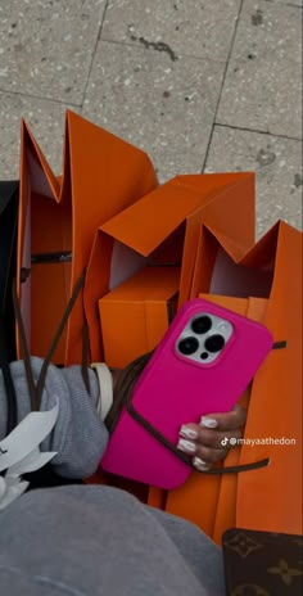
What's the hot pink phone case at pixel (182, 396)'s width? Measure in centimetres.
7.5 centimetres
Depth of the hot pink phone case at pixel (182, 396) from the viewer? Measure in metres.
0.864 metres
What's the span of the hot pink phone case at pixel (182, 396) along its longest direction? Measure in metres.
0.166 metres
